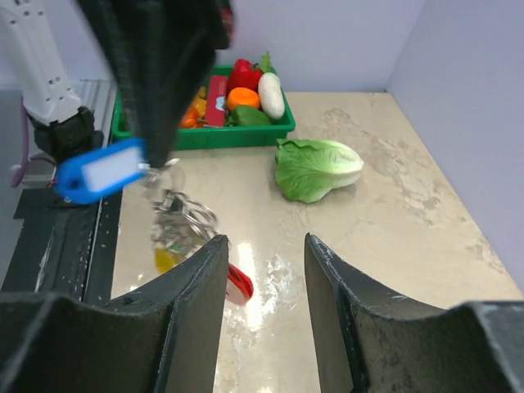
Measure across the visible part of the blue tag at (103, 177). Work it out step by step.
Real span ≈ 2.2 cm
Opposite edges: (93, 150), (109, 194)
Apparent span = √((109 − 93)² + (194 − 150)²) = 47 px
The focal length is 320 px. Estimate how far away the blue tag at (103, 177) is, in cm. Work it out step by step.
Depth = focal length × real span / apparent span = 320 × 2.2 / 47 = 15.0 cm
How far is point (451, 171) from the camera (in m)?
0.729
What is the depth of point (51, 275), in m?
0.489
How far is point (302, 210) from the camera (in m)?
0.632
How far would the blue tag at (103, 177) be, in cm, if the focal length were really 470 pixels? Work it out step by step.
Depth = focal length × real span / apparent span = 470 × 2.2 / 47 = 22.0 cm
